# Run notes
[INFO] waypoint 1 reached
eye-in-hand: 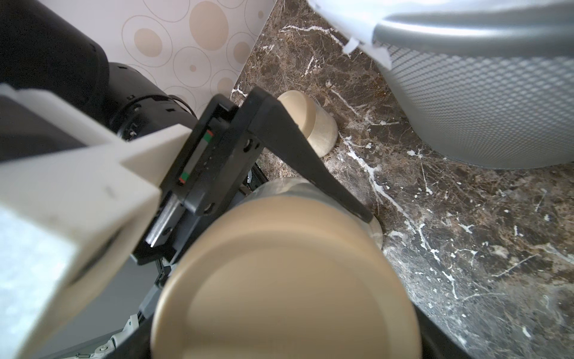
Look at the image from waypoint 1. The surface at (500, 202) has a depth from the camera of twenty-four centimetres.
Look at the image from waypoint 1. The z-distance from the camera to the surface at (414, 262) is twenty-eight centimetres.
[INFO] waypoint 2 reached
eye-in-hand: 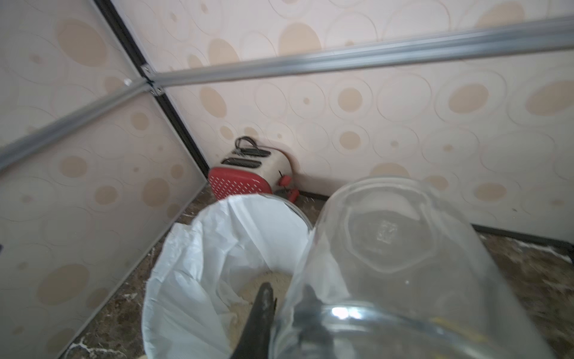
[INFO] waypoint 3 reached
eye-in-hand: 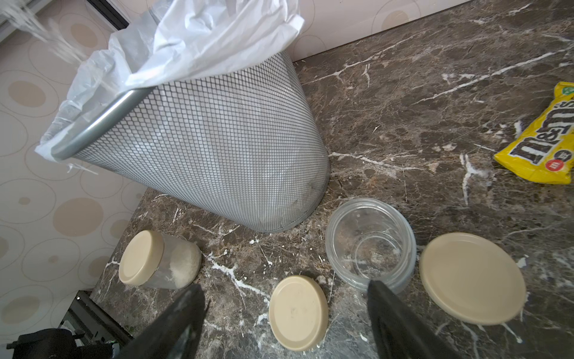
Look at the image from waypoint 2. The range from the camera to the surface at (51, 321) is fifty-six centimetres.
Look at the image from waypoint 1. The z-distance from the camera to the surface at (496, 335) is twenty-three centimetres.
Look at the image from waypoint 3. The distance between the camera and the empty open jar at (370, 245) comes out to twenty-eight centimetres.
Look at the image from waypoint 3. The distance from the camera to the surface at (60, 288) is fifty-five centimetres.
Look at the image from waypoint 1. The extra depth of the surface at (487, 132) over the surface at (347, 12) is six centimetres.
